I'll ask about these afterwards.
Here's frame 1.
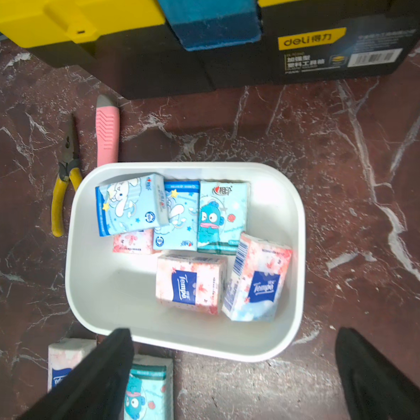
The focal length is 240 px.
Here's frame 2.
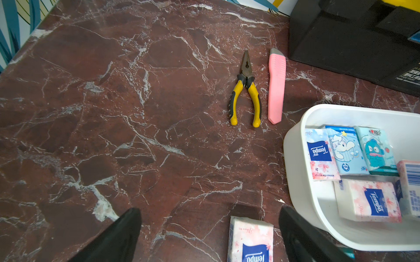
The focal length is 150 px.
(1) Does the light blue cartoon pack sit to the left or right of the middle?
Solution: right
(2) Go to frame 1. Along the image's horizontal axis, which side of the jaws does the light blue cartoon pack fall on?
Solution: left
